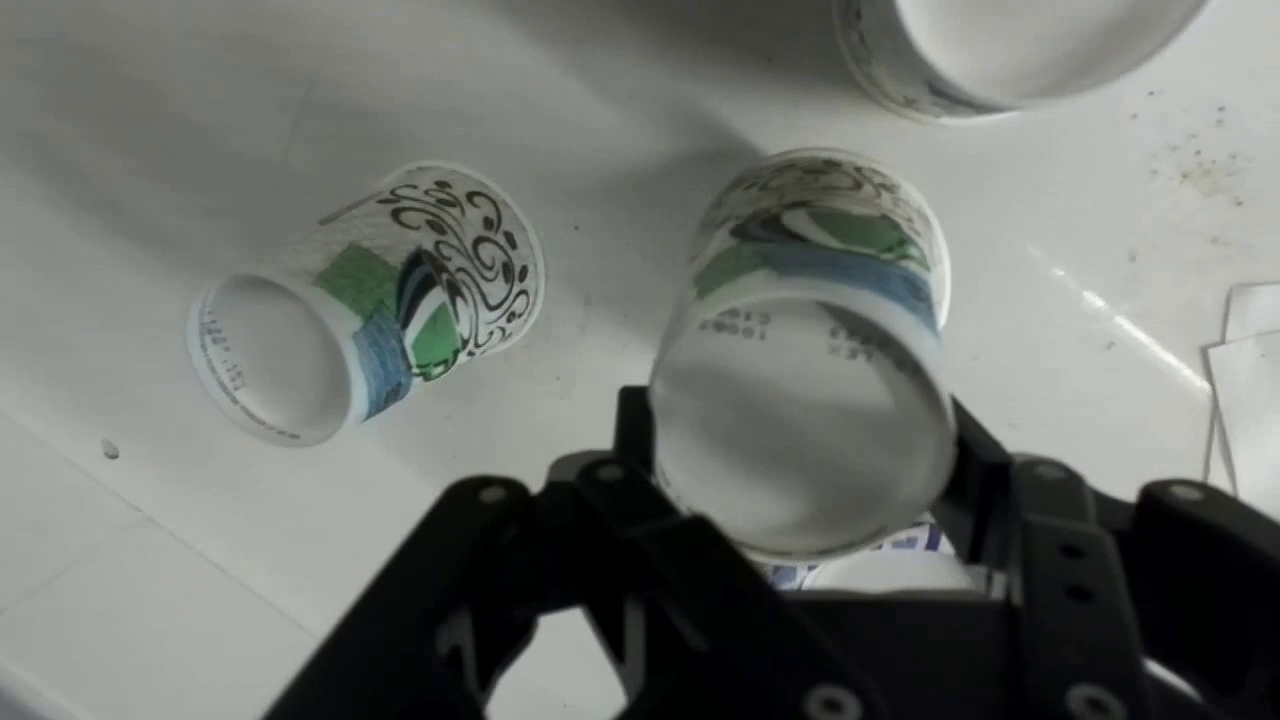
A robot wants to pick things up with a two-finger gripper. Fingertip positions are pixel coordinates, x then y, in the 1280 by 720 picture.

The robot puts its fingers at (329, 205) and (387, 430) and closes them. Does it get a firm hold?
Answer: Yes

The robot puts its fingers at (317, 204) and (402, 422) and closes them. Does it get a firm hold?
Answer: Yes

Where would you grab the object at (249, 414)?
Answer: [[274, 210], [419, 422]]

